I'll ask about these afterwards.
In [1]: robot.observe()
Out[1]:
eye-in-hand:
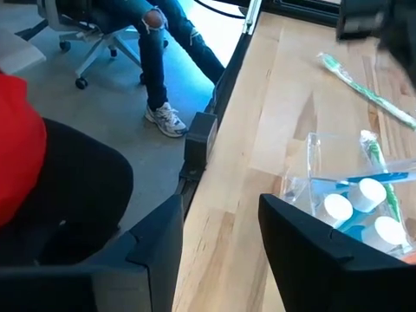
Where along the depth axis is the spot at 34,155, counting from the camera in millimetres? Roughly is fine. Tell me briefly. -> 536 mm, roughly.
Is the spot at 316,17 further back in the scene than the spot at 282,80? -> yes
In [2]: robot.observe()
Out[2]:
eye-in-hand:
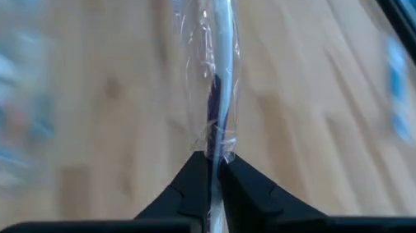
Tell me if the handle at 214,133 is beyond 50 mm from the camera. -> yes
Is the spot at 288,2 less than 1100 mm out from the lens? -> yes
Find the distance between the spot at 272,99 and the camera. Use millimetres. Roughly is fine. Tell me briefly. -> Roughly 379 mm from the viewpoint.
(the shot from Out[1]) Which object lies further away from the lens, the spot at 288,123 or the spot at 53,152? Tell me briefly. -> Probably the spot at 53,152.
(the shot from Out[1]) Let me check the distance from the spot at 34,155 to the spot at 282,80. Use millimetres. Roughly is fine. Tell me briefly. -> It's about 488 mm.
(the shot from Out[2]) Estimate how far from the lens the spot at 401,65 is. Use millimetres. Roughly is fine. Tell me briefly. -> It's roughly 431 mm from the lens.
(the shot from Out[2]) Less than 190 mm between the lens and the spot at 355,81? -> no
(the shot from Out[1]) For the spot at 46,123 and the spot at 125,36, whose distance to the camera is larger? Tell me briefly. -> The spot at 125,36 sits farther back.
